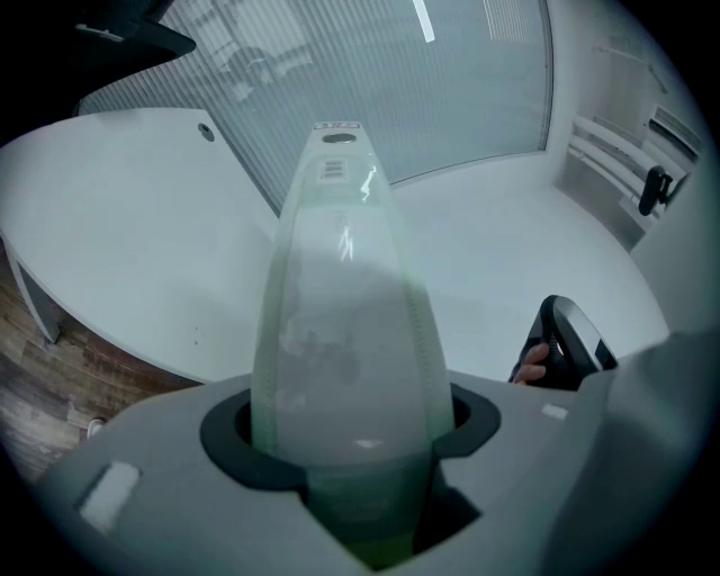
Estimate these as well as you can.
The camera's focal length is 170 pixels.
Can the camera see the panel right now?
yes
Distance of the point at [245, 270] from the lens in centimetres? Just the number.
34.9
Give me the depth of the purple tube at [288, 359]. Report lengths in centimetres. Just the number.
not found
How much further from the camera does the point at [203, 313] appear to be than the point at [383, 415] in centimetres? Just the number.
14.6
